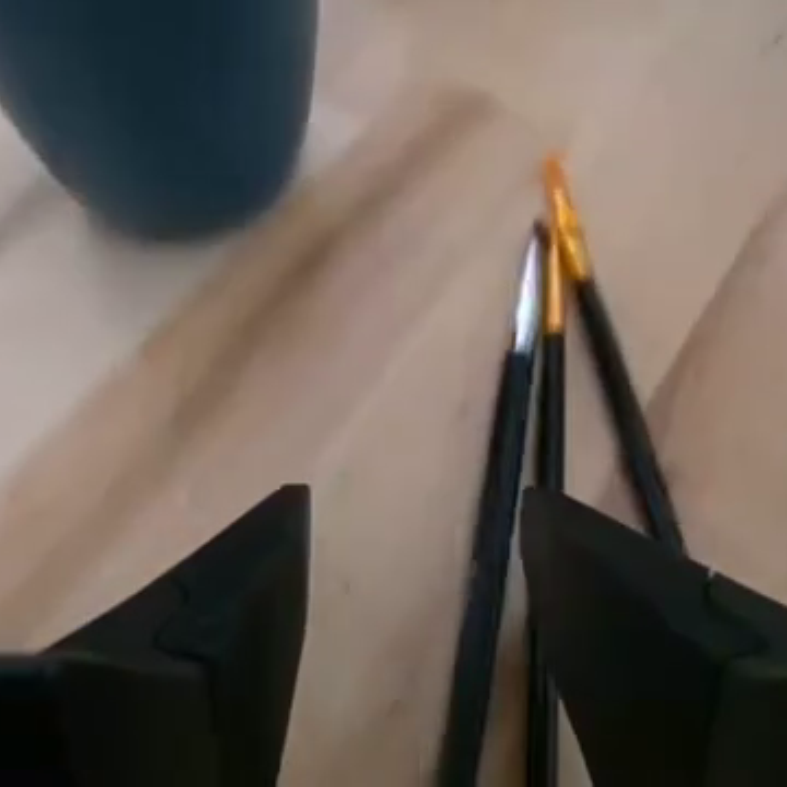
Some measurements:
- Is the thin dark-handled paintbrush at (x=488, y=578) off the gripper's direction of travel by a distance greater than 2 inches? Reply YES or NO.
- NO
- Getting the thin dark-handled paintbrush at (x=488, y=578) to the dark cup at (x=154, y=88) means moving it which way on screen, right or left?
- left
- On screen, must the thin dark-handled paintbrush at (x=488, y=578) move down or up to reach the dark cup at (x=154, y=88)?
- up
